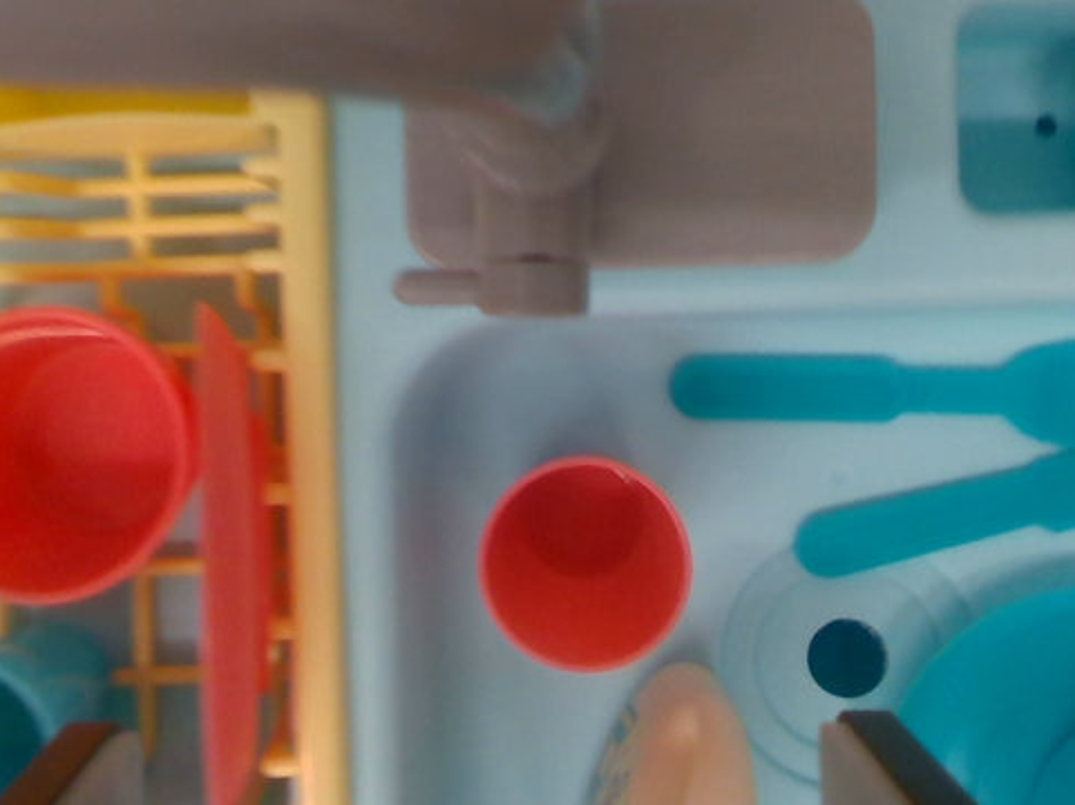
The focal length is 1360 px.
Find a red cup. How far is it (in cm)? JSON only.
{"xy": [586, 562], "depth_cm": 31.4}
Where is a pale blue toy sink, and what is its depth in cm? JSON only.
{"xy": [436, 448], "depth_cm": 29.8}
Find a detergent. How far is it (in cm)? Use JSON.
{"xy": [676, 743], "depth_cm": 27.5}
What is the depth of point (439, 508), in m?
0.30
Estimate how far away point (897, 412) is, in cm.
31.2
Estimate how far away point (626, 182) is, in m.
0.24
